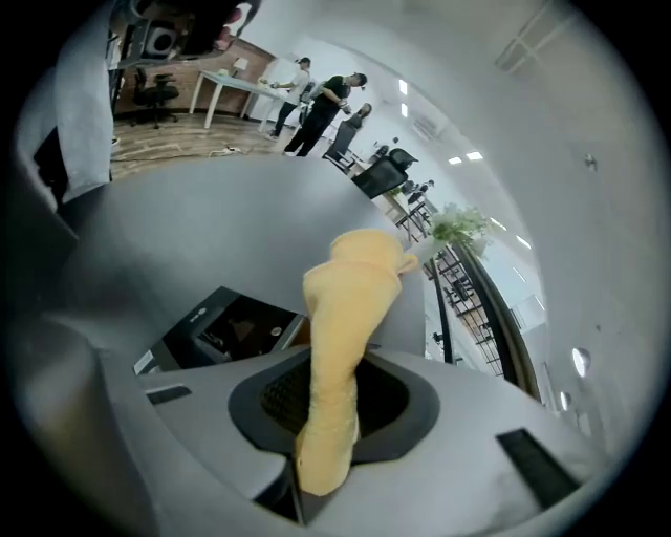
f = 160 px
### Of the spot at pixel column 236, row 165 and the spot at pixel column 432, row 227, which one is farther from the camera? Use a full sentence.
From the camera's viewpoint, the farther of the spot at pixel column 432, row 227 and the spot at pixel column 236, row 165 is the spot at pixel column 432, row 227.

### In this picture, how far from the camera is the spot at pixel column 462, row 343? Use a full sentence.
In camera coordinates, the spot at pixel column 462, row 343 has a depth of 281.5 centimetres.

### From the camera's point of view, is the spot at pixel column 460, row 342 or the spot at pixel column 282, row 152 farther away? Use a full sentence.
In terms of distance to the camera, between the spot at pixel column 282, row 152 and the spot at pixel column 460, row 342 the larger belongs to the spot at pixel column 460, row 342.

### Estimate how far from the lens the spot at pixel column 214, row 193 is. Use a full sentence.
Along the camera's viewing axis, the spot at pixel column 214, row 193 is 26.0 centimetres out.

